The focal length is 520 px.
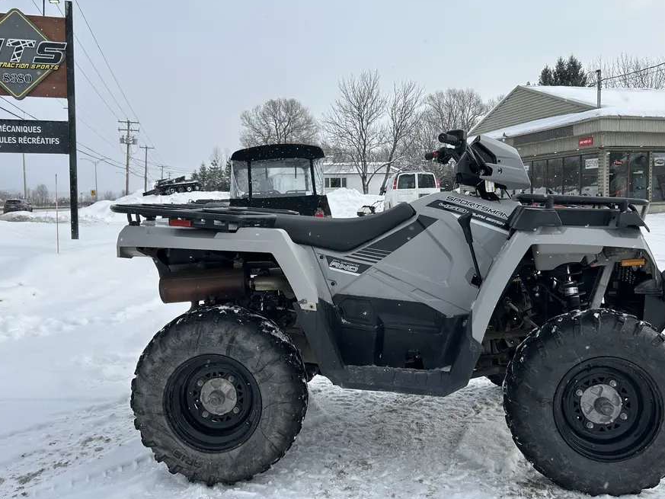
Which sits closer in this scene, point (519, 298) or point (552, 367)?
point (552, 367)

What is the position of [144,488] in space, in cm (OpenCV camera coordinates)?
(-96, 122, 267)

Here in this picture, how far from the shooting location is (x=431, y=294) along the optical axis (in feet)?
9.36

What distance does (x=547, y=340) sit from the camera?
2539mm

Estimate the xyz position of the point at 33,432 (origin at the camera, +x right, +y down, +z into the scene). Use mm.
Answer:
(-1941, 1187, 3383)

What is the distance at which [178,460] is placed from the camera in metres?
2.70

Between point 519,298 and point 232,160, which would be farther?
point 232,160

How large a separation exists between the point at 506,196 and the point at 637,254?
76 cm

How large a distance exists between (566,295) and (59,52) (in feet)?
48.5

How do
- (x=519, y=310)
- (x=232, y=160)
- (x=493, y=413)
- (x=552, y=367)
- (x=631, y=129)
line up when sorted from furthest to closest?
1. (x=631, y=129)
2. (x=232, y=160)
3. (x=493, y=413)
4. (x=519, y=310)
5. (x=552, y=367)

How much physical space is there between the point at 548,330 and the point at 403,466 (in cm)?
111

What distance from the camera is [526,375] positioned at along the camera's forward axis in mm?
2543

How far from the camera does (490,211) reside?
286 cm

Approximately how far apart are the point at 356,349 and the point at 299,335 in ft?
1.46

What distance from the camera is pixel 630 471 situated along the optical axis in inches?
98.1

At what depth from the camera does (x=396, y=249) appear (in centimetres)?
288

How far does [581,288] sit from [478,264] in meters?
0.73

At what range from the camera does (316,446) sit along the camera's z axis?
3.15 meters

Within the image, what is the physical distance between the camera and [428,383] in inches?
106

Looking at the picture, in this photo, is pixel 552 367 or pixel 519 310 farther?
pixel 519 310

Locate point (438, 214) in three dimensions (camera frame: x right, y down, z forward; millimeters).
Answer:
(596, -198, 2890)

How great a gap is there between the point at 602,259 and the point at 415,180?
1945 cm

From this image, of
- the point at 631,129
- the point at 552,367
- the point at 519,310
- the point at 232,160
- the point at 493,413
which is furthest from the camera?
the point at 631,129
